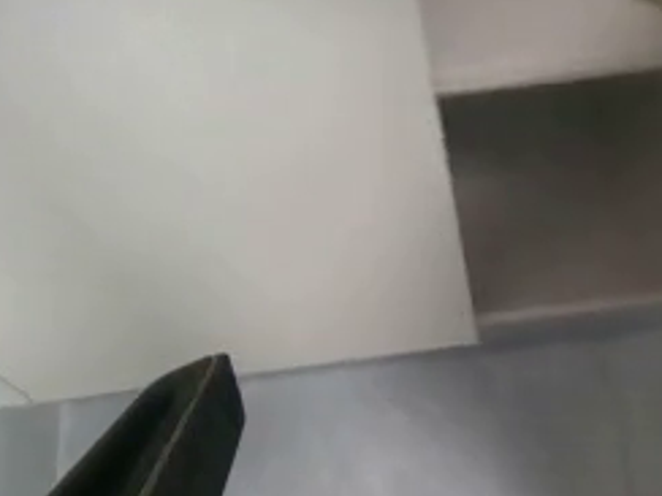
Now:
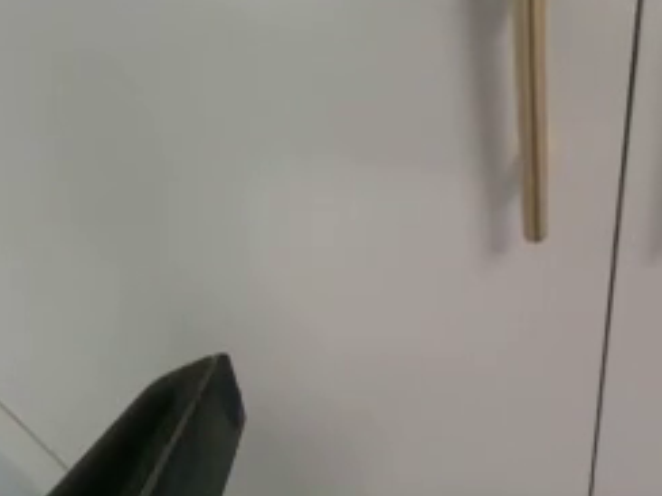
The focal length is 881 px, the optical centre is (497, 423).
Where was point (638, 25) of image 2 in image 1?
out of view
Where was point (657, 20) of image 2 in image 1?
out of view
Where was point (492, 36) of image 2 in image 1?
out of view
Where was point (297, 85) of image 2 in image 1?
out of view
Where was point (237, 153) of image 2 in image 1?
out of view
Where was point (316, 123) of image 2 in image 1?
out of view
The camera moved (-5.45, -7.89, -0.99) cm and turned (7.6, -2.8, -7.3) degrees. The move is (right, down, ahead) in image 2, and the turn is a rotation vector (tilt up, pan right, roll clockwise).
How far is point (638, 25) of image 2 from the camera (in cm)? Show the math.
In image 1: out of view, so can't triangulate
Depth ≈ 32.9 cm
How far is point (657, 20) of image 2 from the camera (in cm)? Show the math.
In image 1: out of view, so can't triangulate
Depth ≈ 32.8 cm
